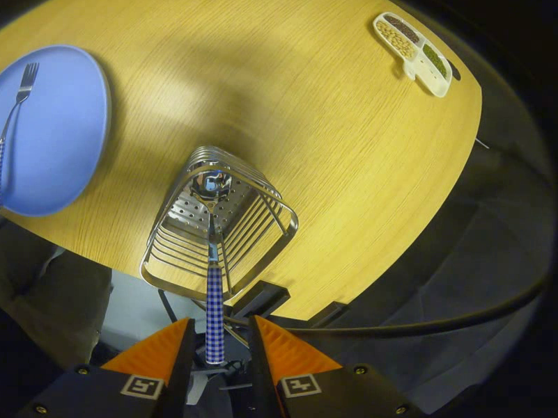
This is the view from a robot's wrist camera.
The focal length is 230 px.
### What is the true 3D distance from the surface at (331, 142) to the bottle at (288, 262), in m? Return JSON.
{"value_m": null}

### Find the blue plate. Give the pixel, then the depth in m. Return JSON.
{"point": [58, 140], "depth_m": 0.133}

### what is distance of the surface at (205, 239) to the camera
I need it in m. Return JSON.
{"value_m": 0.234}

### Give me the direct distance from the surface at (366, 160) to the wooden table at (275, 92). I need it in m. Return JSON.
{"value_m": 0.132}

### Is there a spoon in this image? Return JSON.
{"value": true}

